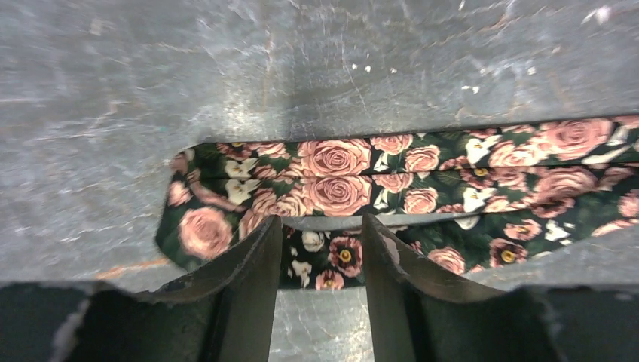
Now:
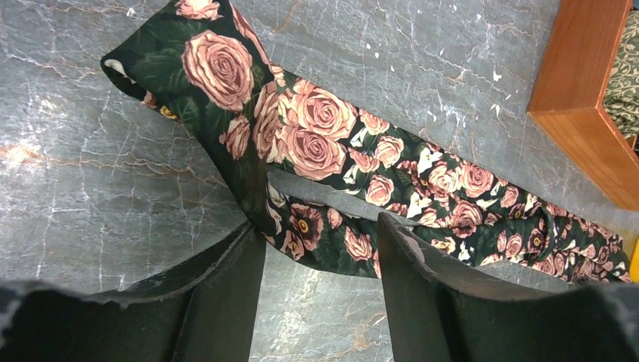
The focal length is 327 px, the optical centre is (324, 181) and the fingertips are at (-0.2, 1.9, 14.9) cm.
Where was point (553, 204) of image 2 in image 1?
out of view
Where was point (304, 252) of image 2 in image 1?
[343, 282]
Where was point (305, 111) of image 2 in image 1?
[317, 166]
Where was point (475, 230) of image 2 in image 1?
[572, 204]
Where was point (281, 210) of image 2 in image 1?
[318, 254]
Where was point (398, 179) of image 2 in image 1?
[442, 182]
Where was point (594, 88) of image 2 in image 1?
out of view
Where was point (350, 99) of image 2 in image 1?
[355, 129]
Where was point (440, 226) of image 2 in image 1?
[517, 209]
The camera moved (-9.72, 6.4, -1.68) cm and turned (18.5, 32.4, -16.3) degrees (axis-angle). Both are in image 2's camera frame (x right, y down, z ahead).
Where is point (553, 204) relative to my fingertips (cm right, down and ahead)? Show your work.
Match in image 1: out of view, so can't triangulate
Estimated depth ≈ 30.2 cm
Right of the camera ≈ 21.4 cm
Down from the camera ≈ 2.1 cm
Offset = (right, down, depth) - fingertips = (21.4, 2.1, 30.2) - (-0.2, 1.9, 14.9) = (21.6, 0.2, 15.3) cm
Between the fingers? no
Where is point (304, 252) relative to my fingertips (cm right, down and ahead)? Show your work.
Match in image 1: (343, 282)
Lens distortion: small
Without the rotation = (343, 282) rotated by (-18.5, -32.4, 16.3) degrees = (61, 421)
Disparity in x = 61 - 304 = -243 px
Pixels from centre = 61 - 324 = -263 px
Depth = (focal length × move right - pixels from centre × move ahead) / disparity = (327 × (-9.72) - (-263) × (-1.68)) / (-243) = (-3178.44 - 441.84) / (-243) = -3620.28 / (-243) = 14.9 cm
Right of the camera = (x - centre x) × depth / focal length = (304 - 324) × 14.9 / 327 = -0.9 cm
Down from the camera = (y - centre y) × depth / focal length = (252 - 181) × 14.9 / 327 = 3.2 cm
Offset = (right, down, depth) - fingertips = (-0.9, 3.2, 14.9) - (-0.2, 1.9, 14.9) = (-0.7, 1.3, 0.0) cm
Between the fingers? yes
